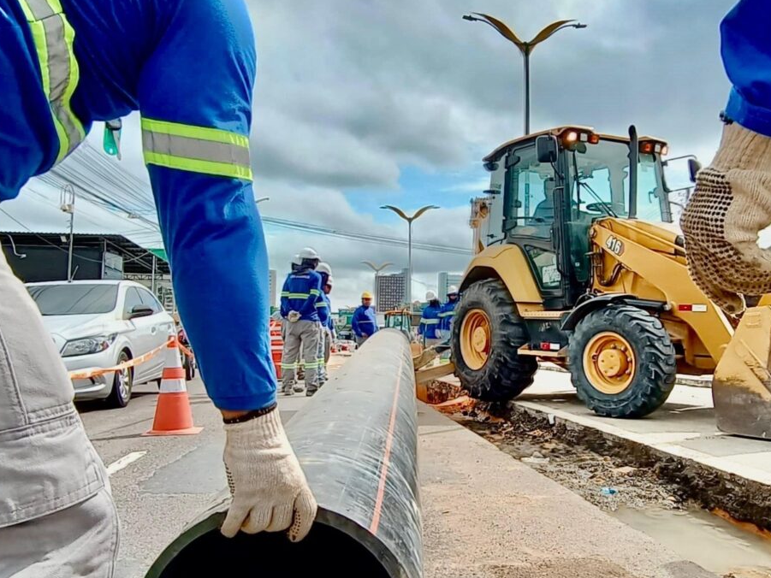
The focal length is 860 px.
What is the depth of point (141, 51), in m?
1.04
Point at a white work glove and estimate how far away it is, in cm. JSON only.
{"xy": [738, 220], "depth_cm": 95.1}
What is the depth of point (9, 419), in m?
0.81
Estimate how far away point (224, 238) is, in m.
1.03
